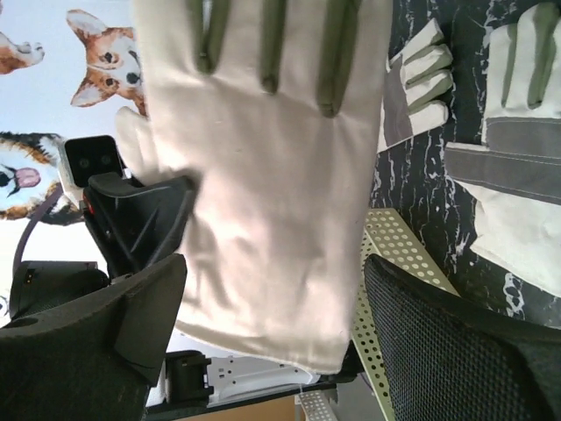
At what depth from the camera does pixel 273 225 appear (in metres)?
0.20

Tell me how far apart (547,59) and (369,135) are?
247mm

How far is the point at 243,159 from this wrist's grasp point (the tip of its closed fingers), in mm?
68

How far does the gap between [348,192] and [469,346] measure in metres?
0.13

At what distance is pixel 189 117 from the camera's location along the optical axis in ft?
0.63

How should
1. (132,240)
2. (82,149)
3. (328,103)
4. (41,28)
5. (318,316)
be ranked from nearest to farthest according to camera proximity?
1. (328,103)
2. (318,316)
3. (132,240)
4. (82,149)
5. (41,28)

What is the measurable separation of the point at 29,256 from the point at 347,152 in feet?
2.84

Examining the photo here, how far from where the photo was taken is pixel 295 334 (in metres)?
0.21

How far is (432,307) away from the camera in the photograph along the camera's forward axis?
85 millimetres

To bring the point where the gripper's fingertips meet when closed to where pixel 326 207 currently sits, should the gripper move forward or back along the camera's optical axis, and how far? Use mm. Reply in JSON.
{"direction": "forward", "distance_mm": 48}

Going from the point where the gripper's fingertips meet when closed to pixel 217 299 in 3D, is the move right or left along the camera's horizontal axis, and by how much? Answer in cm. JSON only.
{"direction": "left", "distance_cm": 3.7}

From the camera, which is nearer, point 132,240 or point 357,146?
point 357,146

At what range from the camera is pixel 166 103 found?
194mm

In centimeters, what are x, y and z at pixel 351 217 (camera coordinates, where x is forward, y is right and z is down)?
(19.7, 4.0, 0.2)

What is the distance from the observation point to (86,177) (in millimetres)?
293

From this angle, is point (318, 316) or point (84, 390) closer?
point (84, 390)

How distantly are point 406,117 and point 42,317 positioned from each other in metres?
0.54

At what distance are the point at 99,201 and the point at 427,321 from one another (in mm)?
243

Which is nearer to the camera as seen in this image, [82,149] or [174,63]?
[174,63]

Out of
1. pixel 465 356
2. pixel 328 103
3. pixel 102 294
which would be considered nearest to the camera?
pixel 465 356

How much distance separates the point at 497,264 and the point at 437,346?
375mm

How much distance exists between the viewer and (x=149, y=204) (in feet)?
0.75

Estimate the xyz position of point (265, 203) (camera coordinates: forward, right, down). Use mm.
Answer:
(196, -9, -6)

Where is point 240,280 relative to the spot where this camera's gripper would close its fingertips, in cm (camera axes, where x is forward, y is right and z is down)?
(6.2, -2.2, 2.1)

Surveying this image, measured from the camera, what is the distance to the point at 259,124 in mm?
187

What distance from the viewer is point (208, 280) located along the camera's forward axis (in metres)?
0.22

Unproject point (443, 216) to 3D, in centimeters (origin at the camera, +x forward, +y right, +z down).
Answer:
(47.7, 22.6, 0.3)
